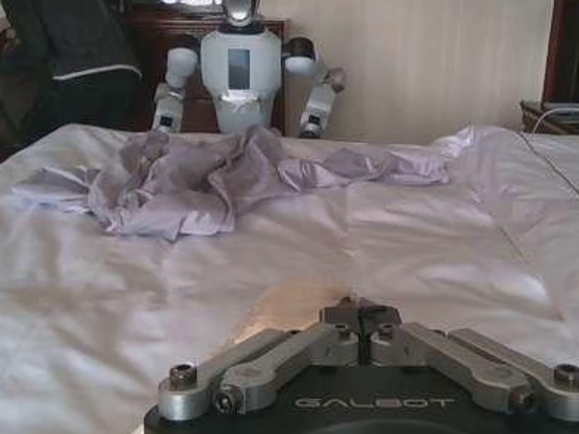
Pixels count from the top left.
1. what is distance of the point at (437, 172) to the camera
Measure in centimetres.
132.2 centimetres
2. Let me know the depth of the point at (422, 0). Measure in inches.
128.2 inches
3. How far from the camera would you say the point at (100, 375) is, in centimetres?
61.6 centimetres
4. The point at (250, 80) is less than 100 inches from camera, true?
Yes
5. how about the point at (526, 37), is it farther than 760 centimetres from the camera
No
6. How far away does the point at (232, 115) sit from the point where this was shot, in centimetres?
206.9 centimetres
